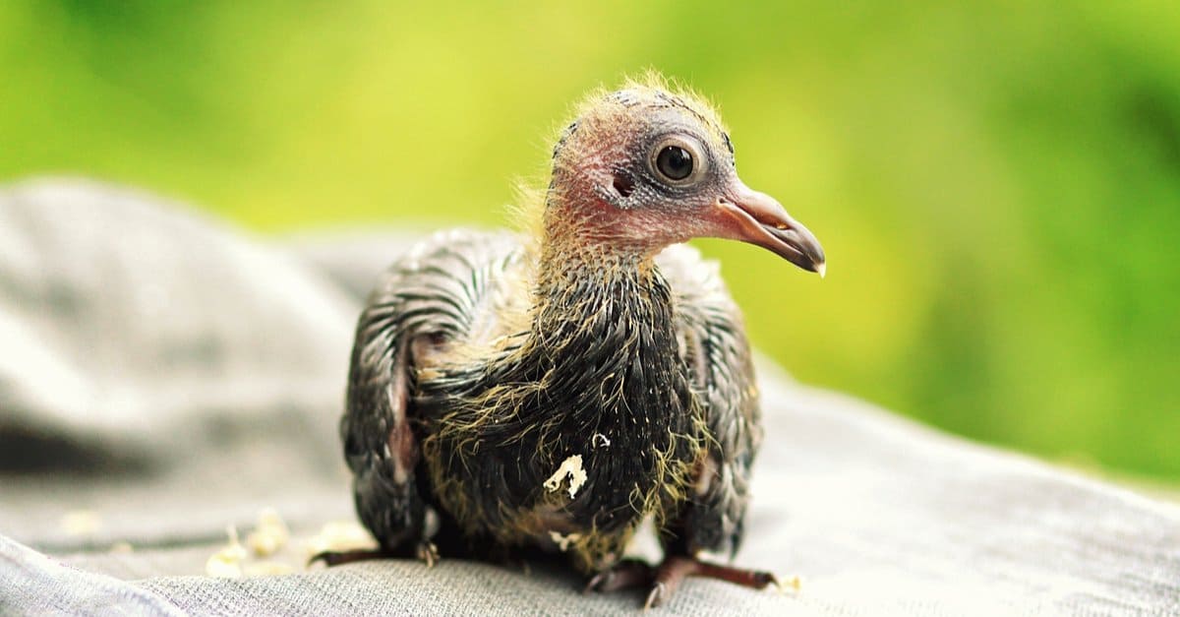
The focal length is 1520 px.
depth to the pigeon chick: 256mm
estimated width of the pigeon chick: 86mm
